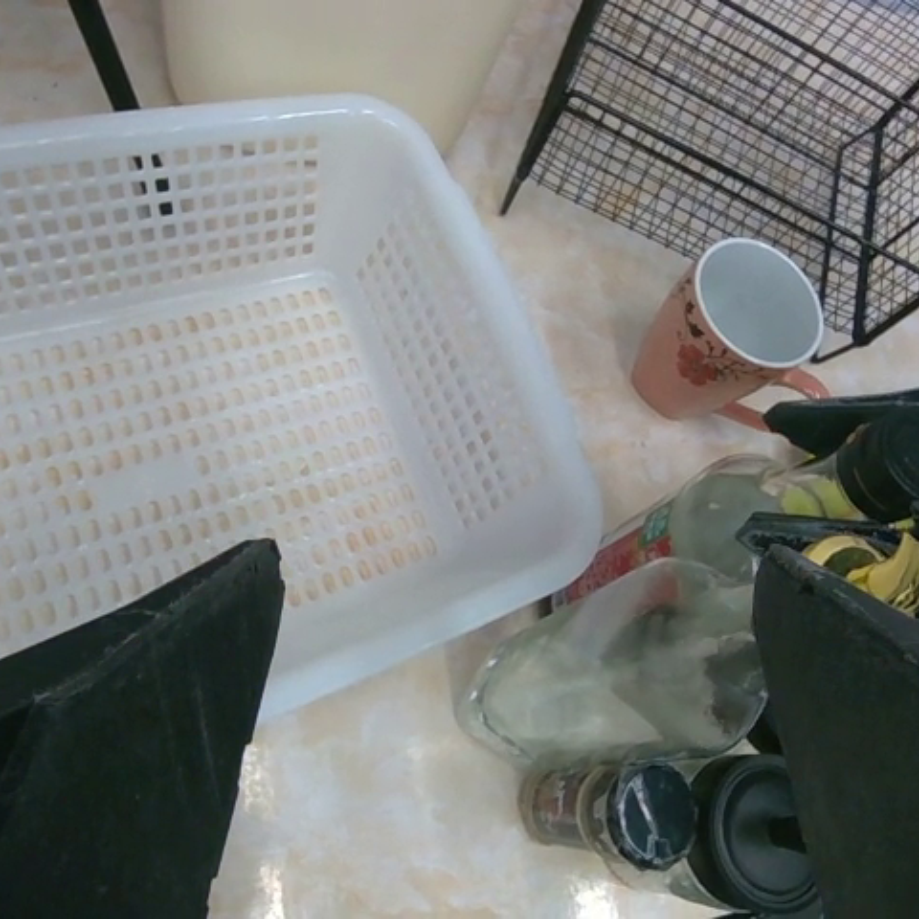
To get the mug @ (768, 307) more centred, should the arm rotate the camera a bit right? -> Yes
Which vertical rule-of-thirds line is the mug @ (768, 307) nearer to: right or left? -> Right
